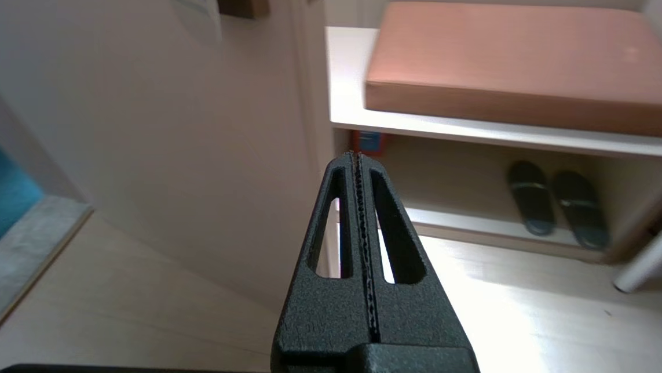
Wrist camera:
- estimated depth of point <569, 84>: 83 cm
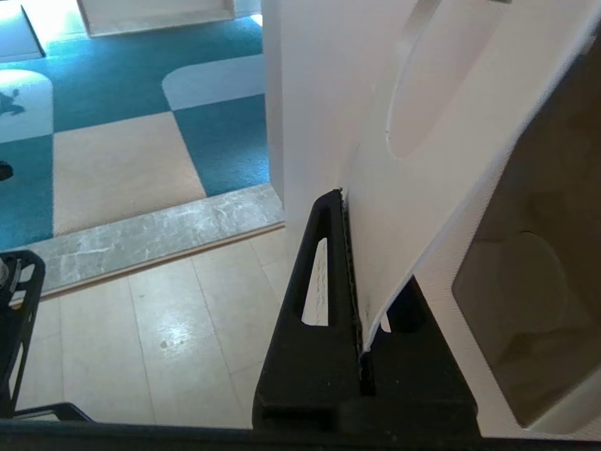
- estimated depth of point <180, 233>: 138 cm
